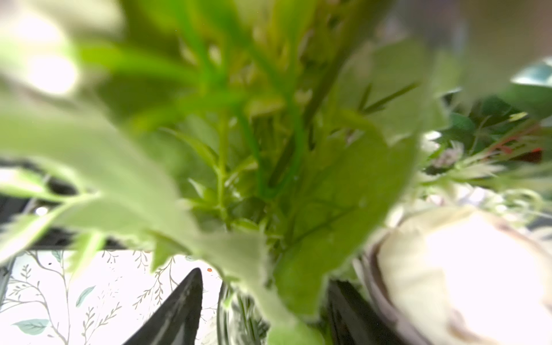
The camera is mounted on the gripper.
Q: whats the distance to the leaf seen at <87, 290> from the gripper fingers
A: Roughly 29.8 cm.
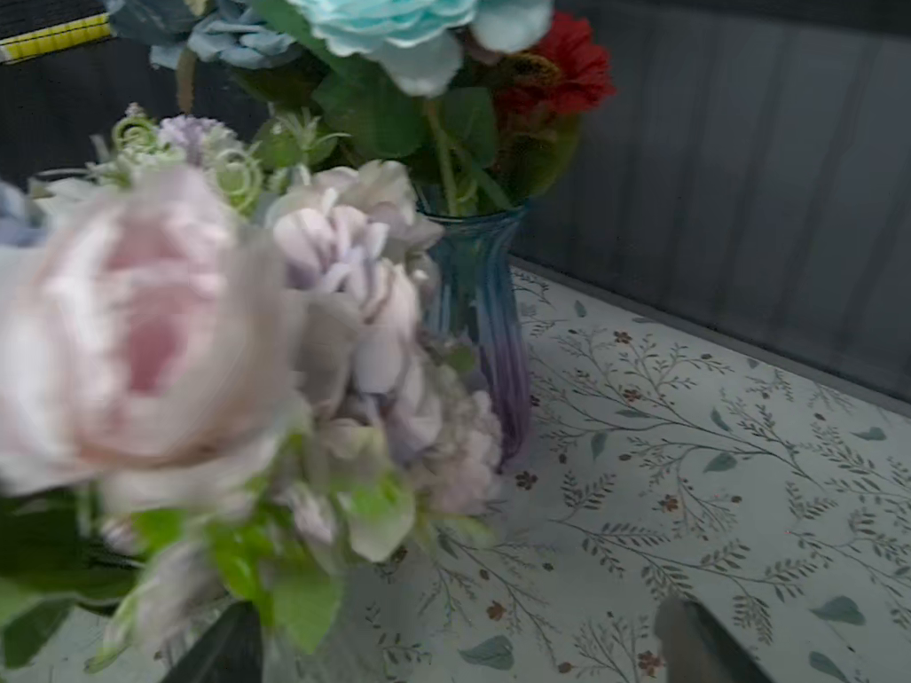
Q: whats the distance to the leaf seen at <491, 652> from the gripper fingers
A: Roughly 31.6 cm.
